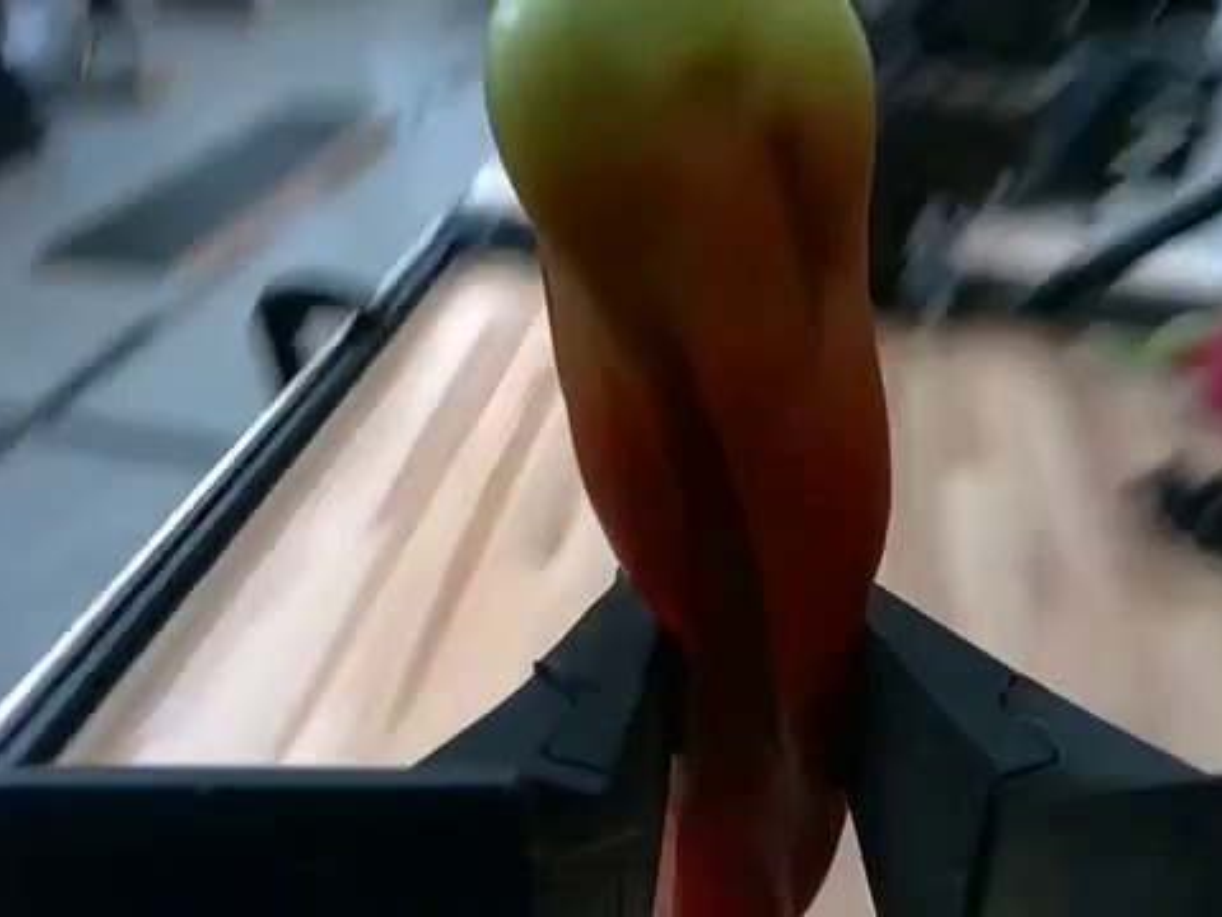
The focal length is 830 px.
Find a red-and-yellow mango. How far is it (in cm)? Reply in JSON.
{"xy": [696, 406], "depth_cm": 7.3}
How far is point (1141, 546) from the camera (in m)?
0.501
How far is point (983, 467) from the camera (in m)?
0.551
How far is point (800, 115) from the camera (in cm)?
6.6
